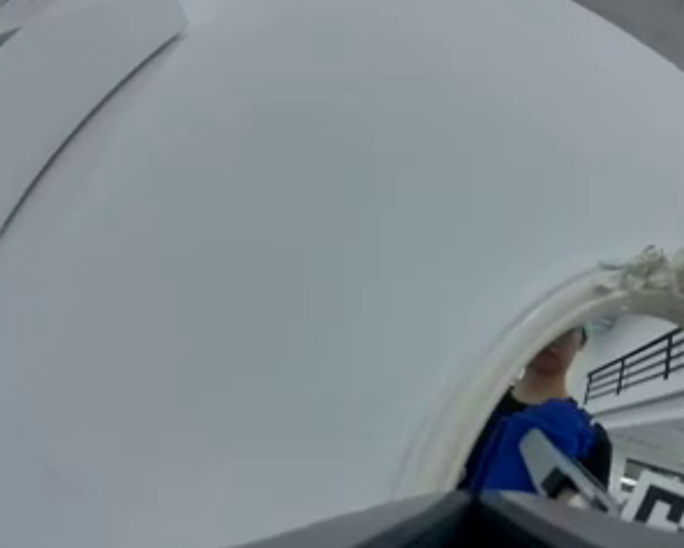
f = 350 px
Operator: At what distance from the camera does point column 370, row 401 appear? No need to be exact.
Robot: about 0.34m
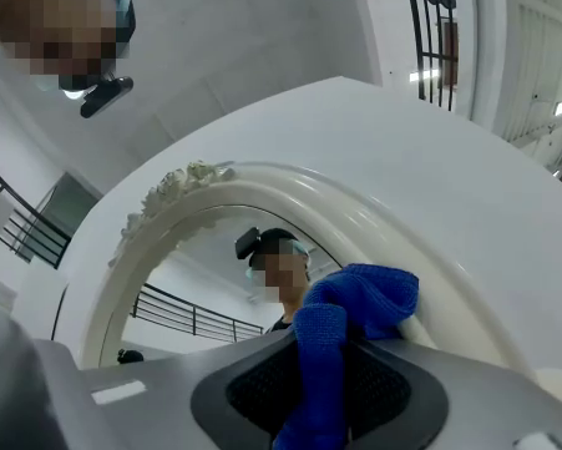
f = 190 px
Operator: At what distance from the camera does point column 293, row 97 appear? No need to be exact.
Robot: about 0.56m
